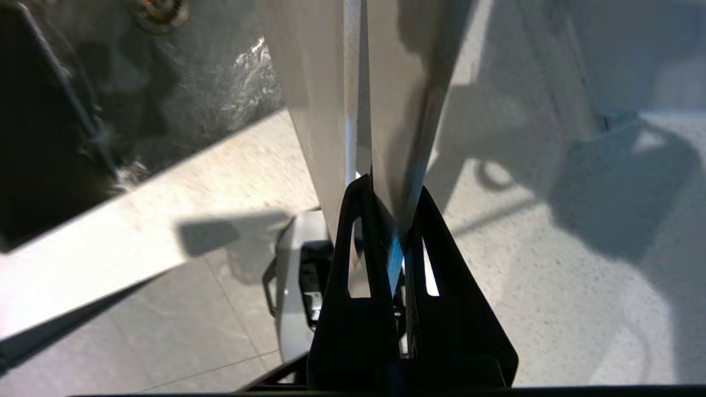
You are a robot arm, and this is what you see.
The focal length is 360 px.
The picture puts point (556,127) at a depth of thirty centimetres.
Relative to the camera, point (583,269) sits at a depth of thirty-two centimetres.
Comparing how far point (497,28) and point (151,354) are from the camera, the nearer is point (497,28).
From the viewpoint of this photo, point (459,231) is thirty-three centimetres away.
